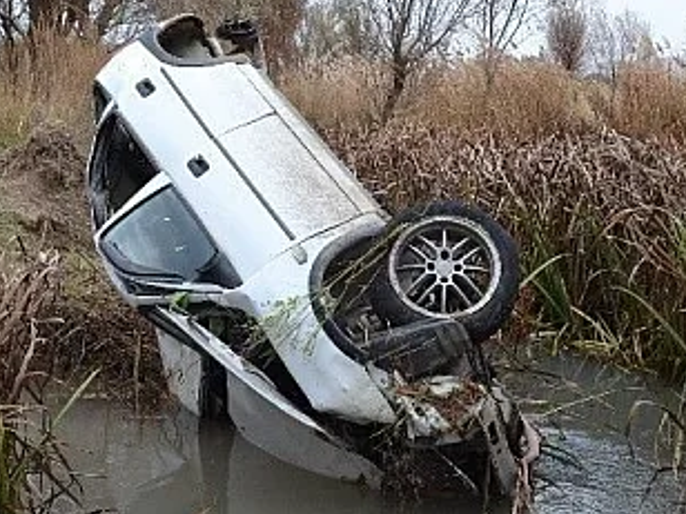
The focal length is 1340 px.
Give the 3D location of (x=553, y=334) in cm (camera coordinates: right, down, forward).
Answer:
(126, 47, 806)

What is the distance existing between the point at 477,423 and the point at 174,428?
1923 millimetres

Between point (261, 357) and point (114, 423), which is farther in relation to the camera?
point (114, 423)

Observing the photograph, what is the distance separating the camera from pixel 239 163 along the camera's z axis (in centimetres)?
592

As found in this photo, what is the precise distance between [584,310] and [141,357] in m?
2.83

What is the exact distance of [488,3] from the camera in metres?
15.1

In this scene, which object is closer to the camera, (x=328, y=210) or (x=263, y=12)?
(x=328, y=210)

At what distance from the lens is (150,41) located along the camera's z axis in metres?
6.72

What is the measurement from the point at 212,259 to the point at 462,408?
1.36 metres

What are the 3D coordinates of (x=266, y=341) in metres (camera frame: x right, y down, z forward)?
(-0.32, 0.35, 5.49)

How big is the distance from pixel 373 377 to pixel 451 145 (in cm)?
564

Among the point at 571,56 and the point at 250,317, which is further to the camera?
the point at 571,56

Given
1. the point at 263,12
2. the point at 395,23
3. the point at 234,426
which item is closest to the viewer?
the point at 234,426

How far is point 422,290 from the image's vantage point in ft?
17.9

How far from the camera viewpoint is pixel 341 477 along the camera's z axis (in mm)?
5527

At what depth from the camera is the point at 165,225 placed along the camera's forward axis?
5967 mm

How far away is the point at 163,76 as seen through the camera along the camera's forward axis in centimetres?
641

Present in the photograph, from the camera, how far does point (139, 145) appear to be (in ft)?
20.8

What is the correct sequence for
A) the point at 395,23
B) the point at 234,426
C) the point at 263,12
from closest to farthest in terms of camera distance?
the point at 234,426
the point at 395,23
the point at 263,12

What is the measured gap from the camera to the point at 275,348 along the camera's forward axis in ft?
17.6

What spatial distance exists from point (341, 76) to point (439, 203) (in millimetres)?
9643

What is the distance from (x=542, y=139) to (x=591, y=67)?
5.30m

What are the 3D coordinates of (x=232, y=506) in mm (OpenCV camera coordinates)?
(-452, 1020, 5486)
